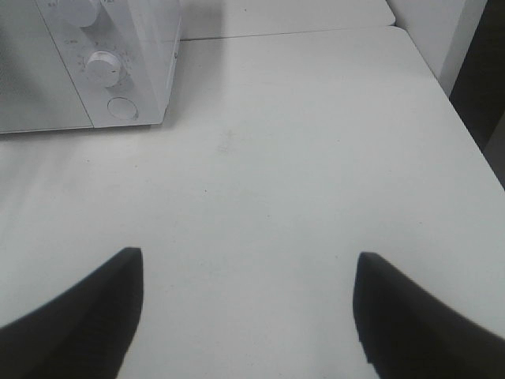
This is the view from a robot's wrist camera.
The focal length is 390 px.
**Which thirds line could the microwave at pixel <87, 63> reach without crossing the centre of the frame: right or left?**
Left.

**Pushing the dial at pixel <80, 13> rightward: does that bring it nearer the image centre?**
Yes.

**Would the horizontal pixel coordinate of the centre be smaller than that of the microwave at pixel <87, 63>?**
No.

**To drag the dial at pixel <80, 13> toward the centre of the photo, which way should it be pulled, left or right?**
Right.

